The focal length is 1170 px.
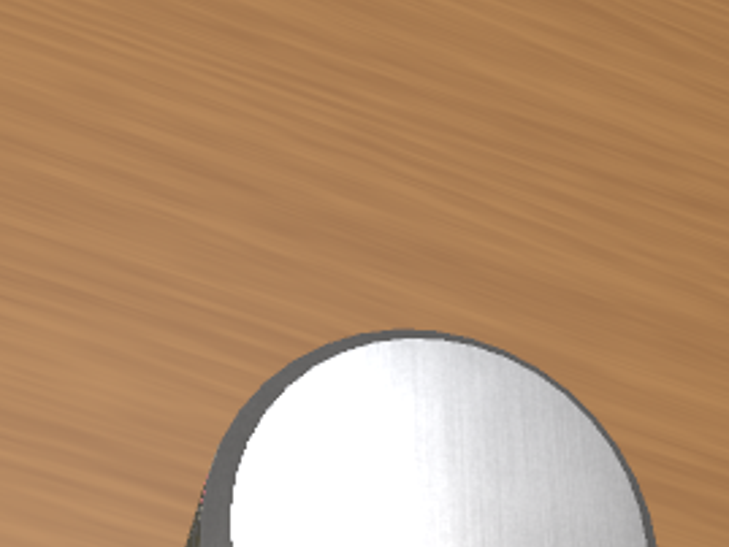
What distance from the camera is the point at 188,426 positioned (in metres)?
0.294

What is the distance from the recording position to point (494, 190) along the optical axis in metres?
0.359

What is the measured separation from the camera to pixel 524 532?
178 millimetres

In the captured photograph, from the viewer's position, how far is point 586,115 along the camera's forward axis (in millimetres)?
385

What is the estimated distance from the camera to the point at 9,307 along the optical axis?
300 mm

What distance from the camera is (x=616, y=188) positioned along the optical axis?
371mm

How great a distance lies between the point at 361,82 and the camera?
0.369 meters

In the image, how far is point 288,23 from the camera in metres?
0.374
